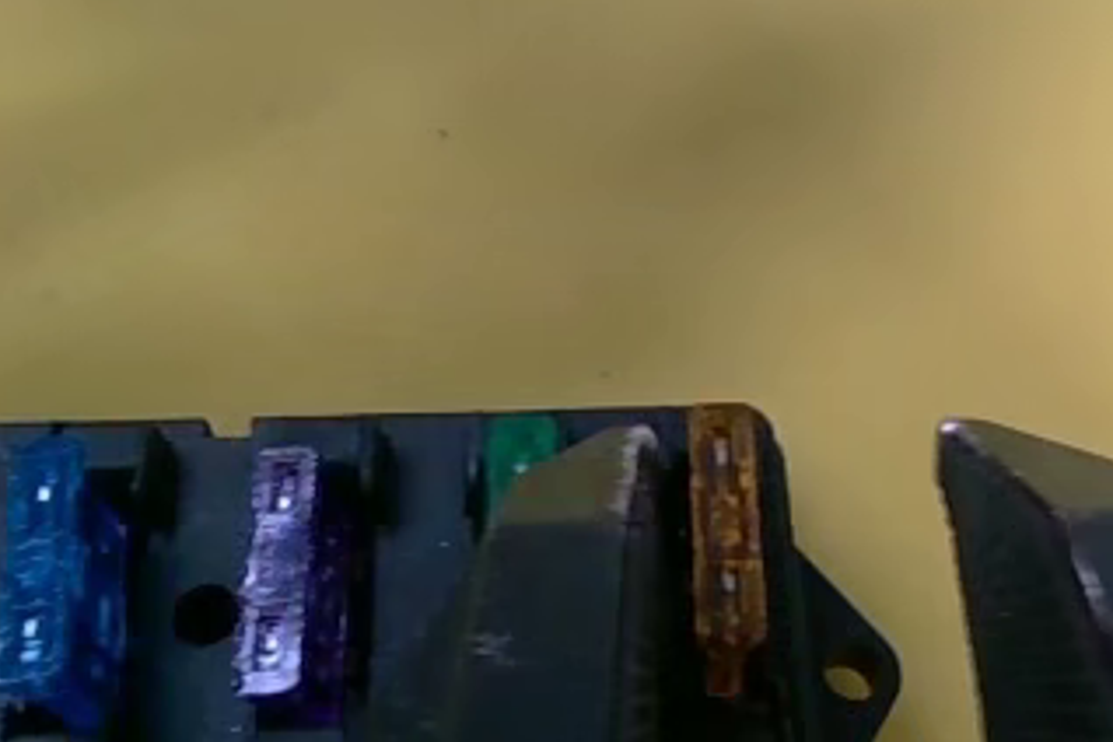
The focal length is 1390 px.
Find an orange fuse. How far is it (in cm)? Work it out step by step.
Pixel: (726, 551)
Opposite edges: (723, 406), (735, 696)
Size in pixels = √((735 - 723)² + (696 - 406)²) = 290 px
Physical size ≈ 2.2 cm
Depth = focal length × physical size / size in pixels = 1390 × 2.2 / 290 = 10.5 cm
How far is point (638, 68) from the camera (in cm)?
17.2
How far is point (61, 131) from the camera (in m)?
0.163
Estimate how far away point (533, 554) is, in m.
0.077
